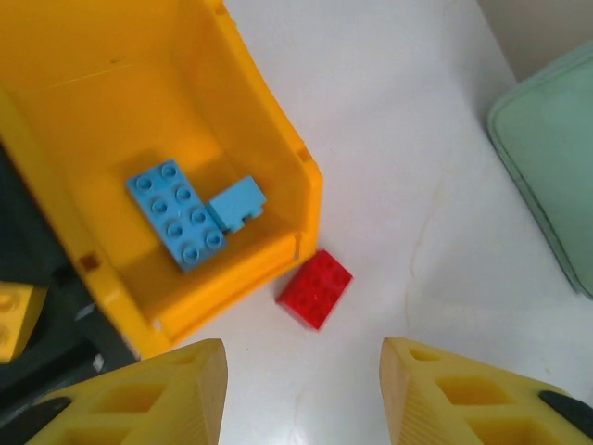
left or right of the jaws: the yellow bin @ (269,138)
left
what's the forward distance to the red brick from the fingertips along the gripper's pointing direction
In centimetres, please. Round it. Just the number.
14
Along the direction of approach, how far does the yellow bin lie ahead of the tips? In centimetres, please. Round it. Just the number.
14
